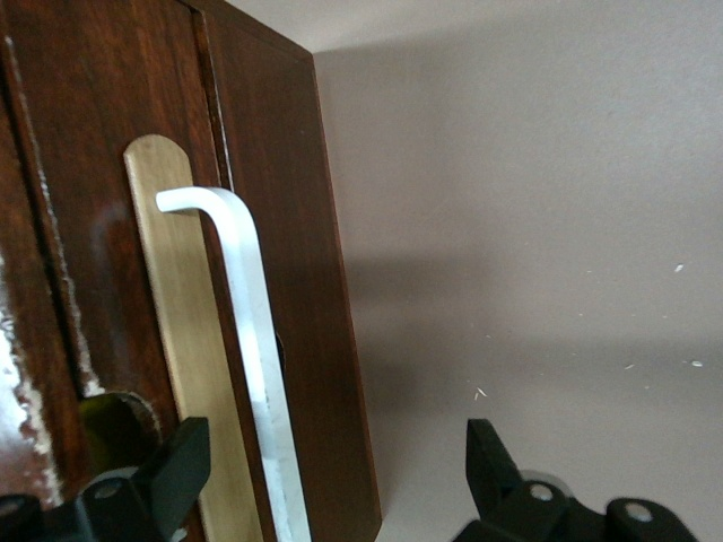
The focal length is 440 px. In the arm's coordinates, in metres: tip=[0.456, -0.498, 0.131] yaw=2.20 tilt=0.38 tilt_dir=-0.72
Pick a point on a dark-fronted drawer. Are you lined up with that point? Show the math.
Dark-fronted drawer: at (67, 283)
Spot straight below the gripper: (425, 334)
Error right in the image ≈ -0.059 m
Error up in the image ≈ 0.067 m
Image right, in the arm's axes = (cos(yaw), sin(yaw)) = (cos(2.20), sin(2.20)) = (-0.589, 0.808)
Image up, in the arm's axes = (-sin(yaw), cos(yaw)) = (-0.808, -0.589)
Move = error right × image right + error up × image up = -0.059 × (-0.589, 0.808) + 0.067 × (-0.808, -0.589) = (-0.019, -0.087) m
New position = tip + move = (0.456, -0.498) + (-0.019, -0.087) = (0.437, -0.585) m
Distance to move = √((-0.019)² + (-0.087)²) = 0.089 m
Lined up (within 0.02 m)? 0.089 ≥ 0.02, so no
